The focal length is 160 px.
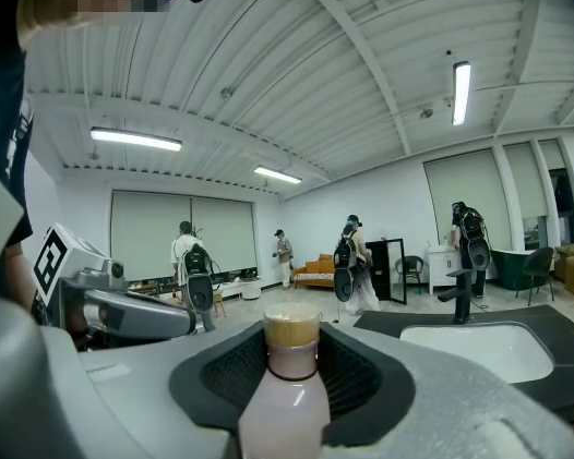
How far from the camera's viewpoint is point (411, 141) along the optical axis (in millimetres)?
2493

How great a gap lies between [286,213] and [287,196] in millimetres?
535

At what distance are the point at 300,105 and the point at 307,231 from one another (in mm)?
3291

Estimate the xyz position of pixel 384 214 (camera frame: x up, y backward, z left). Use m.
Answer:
(0.358, -3.218, -2.093)

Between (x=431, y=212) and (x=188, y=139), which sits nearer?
(x=188, y=139)

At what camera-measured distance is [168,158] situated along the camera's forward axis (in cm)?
255.2

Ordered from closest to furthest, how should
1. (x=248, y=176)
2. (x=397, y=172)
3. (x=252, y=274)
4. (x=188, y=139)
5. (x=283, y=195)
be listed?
1. (x=188, y=139)
2. (x=397, y=172)
3. (x=248, y=176)
4. (x=252, y=274)
5. (x=283, y=195)

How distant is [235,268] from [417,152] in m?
4.943

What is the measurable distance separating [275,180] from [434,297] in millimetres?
4250

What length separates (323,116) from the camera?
2070mm

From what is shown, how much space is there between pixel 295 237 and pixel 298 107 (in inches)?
141.35

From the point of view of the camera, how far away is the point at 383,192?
3243 millimetres

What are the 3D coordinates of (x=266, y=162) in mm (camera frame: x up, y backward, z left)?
(1360, -3259, 414)

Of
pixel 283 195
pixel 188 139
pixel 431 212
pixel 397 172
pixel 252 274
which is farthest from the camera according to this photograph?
pixel 283 195

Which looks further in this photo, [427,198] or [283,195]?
[283,195]

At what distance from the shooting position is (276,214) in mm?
5181

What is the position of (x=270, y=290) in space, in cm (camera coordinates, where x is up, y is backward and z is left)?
(-165.7, -427.1, 47.0)

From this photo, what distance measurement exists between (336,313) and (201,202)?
3.782 m

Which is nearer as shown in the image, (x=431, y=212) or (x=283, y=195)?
(x=431, y=212)

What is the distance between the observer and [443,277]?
200.2 centimetres

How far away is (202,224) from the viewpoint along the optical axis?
3.747 metres

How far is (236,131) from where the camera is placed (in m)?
2.209

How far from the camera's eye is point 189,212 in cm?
357.8
